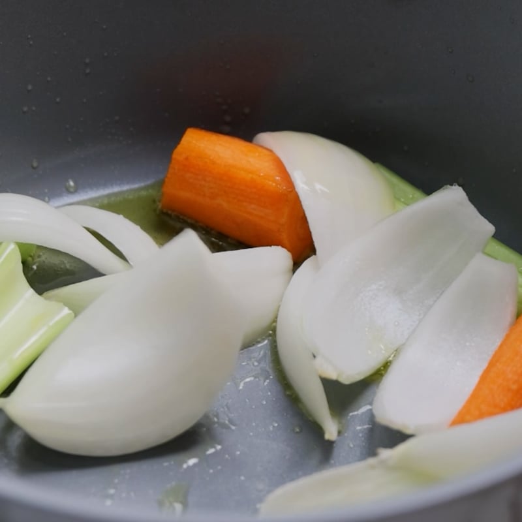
The oil droplet at pixel [174, 498] is it farther from camera than the orange carrot piece at pixel [235, 192]? (yes/no)
No.
So how far away from us is the surface at [12, 342] in this picture? Use m. No need to be exact. Just the number.
0.30
If I'm looking through this camera, how far away is the surface at [365, 288]? Use m. No need to be exact. Just the number.
0.32
Depth estimate for the surface at [191, 179], please. Use m. No need to be exact. Just the number.
0.35
Let me know the depth of the surface at [359, 32]. Use m. No need to be exact. Just the number.
0.36
How far do you reckon the orange carrot piece at pixel [235, 192] is from the surface at [12, 342]? Use m. No need to be exact. Just the number.
0.09
Distance of the surface at [365, 288] relative to the oil droplet at pixel [174, 498]? Use m. No need to be exact. Just the number.
0.08
